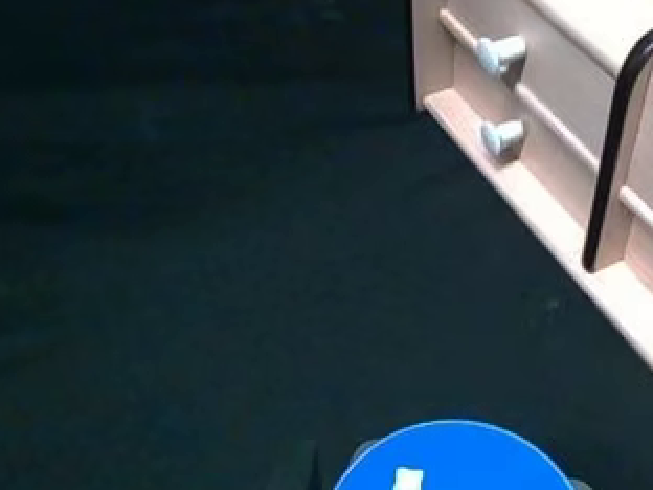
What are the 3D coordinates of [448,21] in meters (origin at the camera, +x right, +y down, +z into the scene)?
(0.045, -0.083, 0.300)

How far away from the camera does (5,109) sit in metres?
0.36

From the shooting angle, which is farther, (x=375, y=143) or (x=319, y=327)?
(x=375, y=143)

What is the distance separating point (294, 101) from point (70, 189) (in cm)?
9.3

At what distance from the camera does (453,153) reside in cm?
31.7

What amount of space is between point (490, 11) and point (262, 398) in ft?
0.48

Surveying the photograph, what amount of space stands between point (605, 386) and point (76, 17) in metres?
0.30

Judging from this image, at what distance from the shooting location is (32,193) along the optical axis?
32.4 cm

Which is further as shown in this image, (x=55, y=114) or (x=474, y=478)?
(x=55, y=114)

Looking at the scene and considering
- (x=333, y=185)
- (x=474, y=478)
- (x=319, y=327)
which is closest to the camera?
(x=474, y=478)

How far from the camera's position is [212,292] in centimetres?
28.3

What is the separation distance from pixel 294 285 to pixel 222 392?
0.144 ft

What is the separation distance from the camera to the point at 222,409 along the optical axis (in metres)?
0.25

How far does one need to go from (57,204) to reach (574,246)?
7.40 inches

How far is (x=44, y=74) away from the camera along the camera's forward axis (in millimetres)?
375

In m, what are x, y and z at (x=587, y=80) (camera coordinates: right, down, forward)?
(0.076, -0.048, 0.232)

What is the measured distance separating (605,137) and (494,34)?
6.9 centimetres

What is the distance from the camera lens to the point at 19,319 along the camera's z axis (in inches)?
11.17

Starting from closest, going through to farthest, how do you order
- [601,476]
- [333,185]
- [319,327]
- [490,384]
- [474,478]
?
1. [474,478]
2. [601,476]
3. [490,384]
4. [319,327]
5. [333,185]

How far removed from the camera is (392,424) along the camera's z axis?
0.24 meters

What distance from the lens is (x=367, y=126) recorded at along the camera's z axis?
333 mm

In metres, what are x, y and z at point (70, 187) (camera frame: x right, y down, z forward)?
(-0.095, -0.022, 0.324)

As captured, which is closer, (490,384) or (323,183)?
(490,384)
